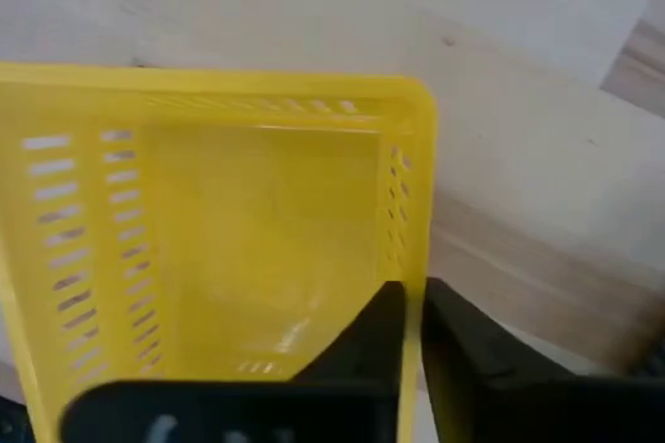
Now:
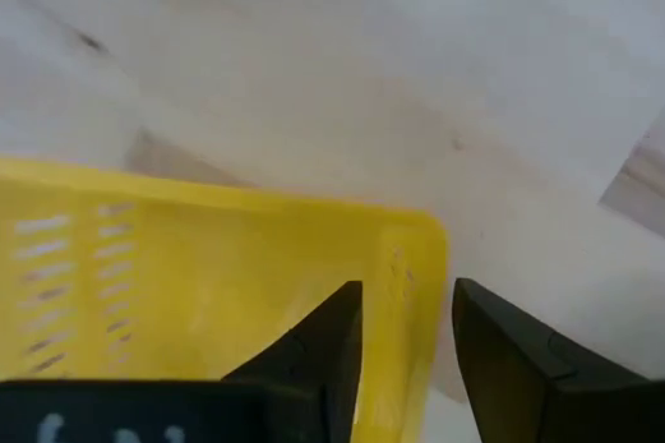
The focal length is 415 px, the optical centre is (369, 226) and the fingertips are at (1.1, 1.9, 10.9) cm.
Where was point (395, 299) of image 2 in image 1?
[395, 202]
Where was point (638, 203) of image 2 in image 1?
[640, 86]
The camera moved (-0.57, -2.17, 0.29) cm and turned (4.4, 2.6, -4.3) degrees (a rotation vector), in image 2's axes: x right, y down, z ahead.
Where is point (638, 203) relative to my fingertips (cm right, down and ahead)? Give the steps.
Same point in image 1: (640, 86)
Lens distortion: small
With the camera's turn undone = (640, 86) rotated by (-4.4, -2.6, 4.3) degrees = (617, 143)
Disparity in y = 143 - 203 = -60 px
Pixels from centre = 143 - 226 = -83 px
Depth = (focal length · move down - pixels from centre · move ahead) / disparity = (415 · (-2.17) - (-83) · 0.29) / (-60) = (-900.55 - (-24.07)) / (-60) = -876.48 / (-60) = 14.6 cm
Right of the camera = (x - centre x) · depth / focal length = (638 - 369) · 14.6 / 415 = 9.5 cm
Down from the camera = (y - centre y) · depth / focal length = (203 - 226) · 14.6 / 415 = -0.8 cm
From the fingertips = (right, down, depth) - fingertips = (9.5, -0.8, 14.6) - (1.1, 1.9, 10.9) = (8.4, -2.7, 3.7) cm
Is that point where the fingertips would close? no
